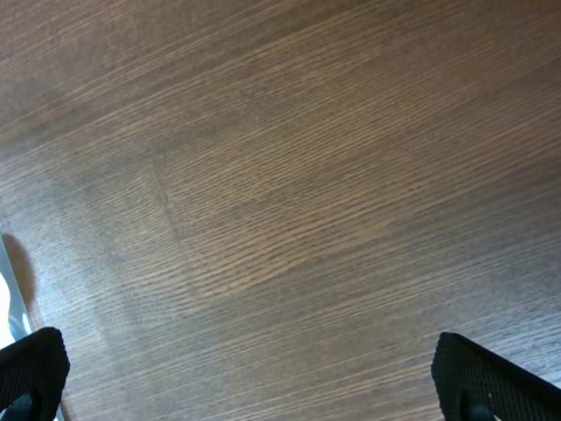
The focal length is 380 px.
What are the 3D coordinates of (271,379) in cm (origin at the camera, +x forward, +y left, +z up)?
(24.4, 0.6, -10.9)

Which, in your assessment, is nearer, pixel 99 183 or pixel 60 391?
pixel 60 391

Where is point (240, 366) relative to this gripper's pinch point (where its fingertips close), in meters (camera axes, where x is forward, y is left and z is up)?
(0.151, 0.018, -0.067)

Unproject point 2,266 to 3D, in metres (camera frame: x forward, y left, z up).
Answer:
(0.248, 0.194, -0.039)

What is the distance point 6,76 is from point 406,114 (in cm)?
28.0

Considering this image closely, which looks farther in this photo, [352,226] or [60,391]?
[352,226]

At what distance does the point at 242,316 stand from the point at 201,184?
91 millimetres

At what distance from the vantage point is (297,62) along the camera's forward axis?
24.7 cm

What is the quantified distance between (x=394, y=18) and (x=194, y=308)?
0.227 metres

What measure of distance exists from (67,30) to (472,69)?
27.3 cm

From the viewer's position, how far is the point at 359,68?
245 mm

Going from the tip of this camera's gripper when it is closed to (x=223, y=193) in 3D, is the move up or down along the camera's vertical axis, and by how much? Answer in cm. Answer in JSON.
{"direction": "up", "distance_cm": 4.6}

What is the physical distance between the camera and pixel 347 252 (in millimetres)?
243

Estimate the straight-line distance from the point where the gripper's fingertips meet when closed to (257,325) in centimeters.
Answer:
15.6

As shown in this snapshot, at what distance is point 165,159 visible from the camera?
0.822 ft

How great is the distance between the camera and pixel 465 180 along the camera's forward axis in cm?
24.1

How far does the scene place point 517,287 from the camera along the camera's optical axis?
0.238 m

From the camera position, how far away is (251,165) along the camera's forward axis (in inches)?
9.74

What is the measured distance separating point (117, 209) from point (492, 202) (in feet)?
0.788

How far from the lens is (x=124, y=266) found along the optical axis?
250 millimetres

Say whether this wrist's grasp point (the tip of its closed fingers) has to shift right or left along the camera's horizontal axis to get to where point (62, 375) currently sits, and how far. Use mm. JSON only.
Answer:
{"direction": "left", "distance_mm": 46}

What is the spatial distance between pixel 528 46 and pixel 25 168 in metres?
0.340

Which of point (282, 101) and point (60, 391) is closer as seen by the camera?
point (60, 391)

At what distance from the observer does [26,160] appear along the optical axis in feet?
0.839

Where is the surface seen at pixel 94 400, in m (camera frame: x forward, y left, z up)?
(0.250, 0.128, -0.131)
